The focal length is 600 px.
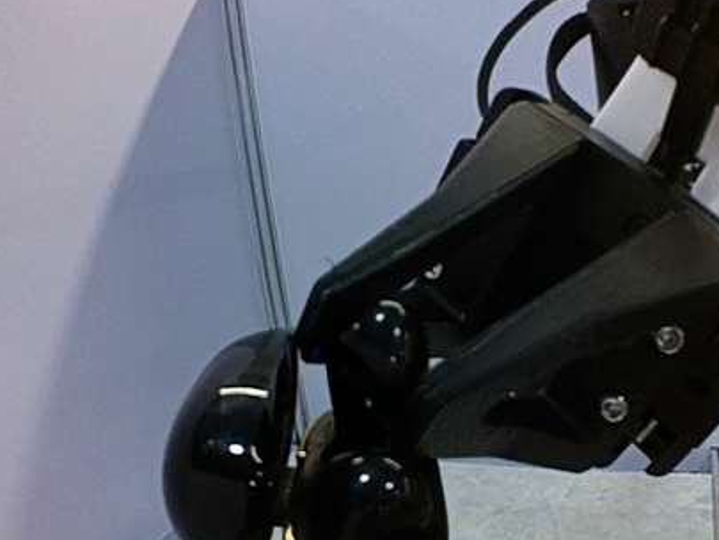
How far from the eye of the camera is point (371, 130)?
948 millimetres

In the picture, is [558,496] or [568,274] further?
[558,496]

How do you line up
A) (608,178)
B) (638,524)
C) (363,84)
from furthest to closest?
1. (363,84)
2. (638,524)
3. (608,178)

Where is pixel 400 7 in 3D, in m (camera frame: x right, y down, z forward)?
(0.063, -0.406, 0.877)

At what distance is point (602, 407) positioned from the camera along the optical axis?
0.12m

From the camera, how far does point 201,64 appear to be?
94.7cm

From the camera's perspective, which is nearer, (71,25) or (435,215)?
(435,215)

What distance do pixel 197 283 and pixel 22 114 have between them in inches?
15.22

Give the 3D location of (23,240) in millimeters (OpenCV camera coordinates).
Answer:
(-407, -39, 657)

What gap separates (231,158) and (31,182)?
40.3cm

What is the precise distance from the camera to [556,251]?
145 millimetres

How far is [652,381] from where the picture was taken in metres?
0.12

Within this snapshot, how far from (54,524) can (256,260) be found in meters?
0.57

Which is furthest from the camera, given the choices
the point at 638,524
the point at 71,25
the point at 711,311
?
the point at 71,25

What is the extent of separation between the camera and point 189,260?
2.997 ft

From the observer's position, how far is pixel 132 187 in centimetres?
81.7

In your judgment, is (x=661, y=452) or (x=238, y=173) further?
(x=238, y=173)

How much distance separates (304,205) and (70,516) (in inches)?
24.68

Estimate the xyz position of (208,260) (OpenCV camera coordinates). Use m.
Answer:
(-0.244, -0.017, 0.957)

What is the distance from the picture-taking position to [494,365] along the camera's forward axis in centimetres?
9.0

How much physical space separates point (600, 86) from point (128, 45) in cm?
77.9

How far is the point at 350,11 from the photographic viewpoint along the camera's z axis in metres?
0.92
